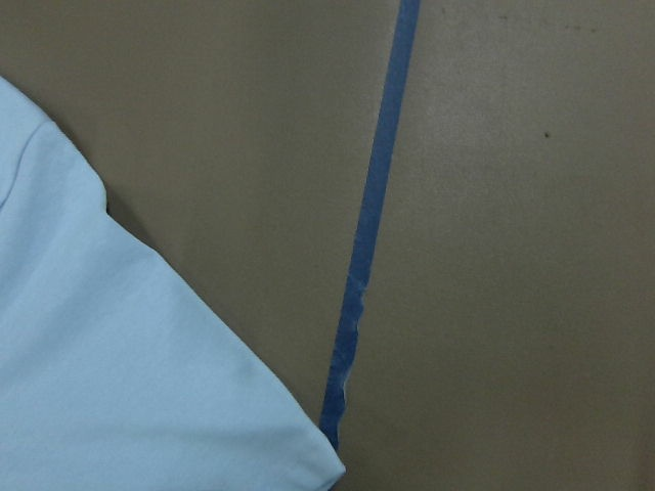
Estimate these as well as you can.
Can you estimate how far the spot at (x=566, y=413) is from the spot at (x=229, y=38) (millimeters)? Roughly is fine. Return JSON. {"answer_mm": 241}
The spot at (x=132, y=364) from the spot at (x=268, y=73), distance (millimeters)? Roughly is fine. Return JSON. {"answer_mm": 156}
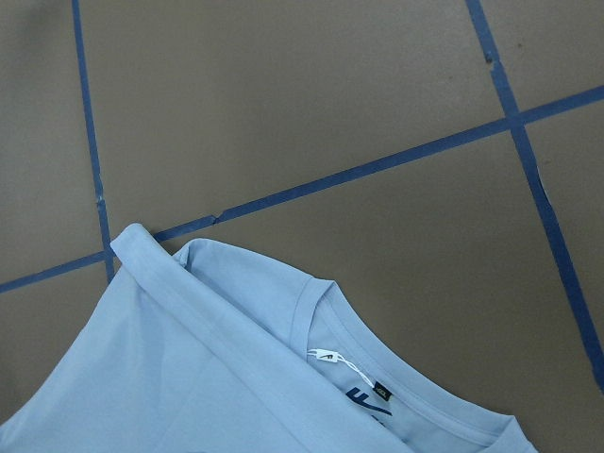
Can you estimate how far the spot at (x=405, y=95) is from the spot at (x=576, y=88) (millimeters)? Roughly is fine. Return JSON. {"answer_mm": 124}
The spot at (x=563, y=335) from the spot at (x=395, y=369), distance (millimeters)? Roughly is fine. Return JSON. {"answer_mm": 120}
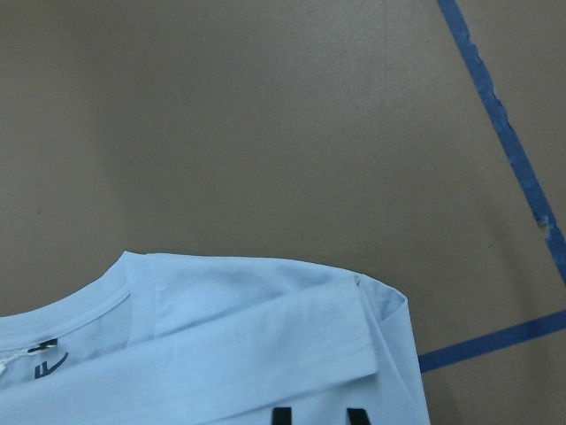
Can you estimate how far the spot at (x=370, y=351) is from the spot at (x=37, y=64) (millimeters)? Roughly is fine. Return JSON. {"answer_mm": 328}
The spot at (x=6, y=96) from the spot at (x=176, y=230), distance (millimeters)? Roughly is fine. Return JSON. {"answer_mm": 187}
